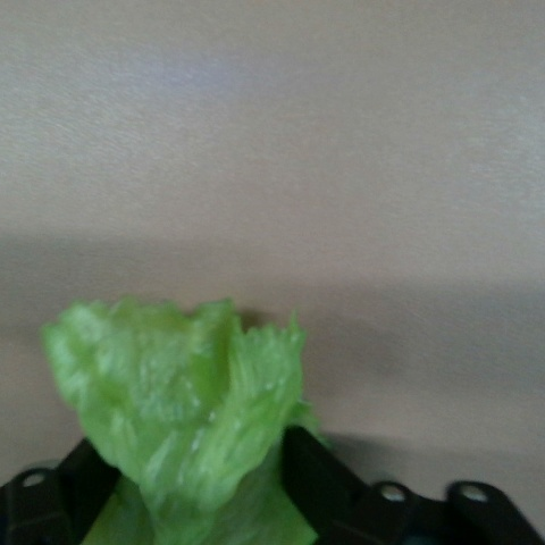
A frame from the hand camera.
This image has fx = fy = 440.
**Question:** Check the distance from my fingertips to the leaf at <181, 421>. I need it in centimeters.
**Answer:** 6.2 cm

